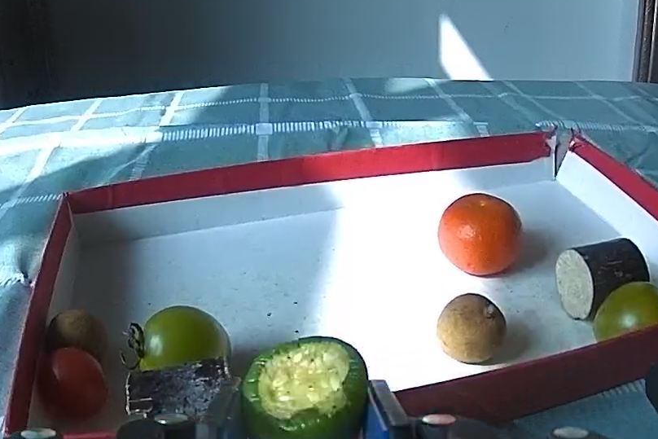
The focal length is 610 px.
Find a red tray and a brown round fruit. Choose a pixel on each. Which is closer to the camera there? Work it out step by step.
Red tray: pixel (497, 392), depth ≈ 20.0 cm
Brown round fruit: pixel (471, 328), depth ≈ 23.1 cm
Comparison: 20.0 < 23.1
Answer: red tray
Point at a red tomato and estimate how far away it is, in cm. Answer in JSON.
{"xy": [72, 381], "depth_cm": 21.0}
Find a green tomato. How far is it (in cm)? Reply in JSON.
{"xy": [631, 311], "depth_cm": 22.6}
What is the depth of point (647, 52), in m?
0.906
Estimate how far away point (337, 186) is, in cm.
35.9
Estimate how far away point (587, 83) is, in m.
0.658
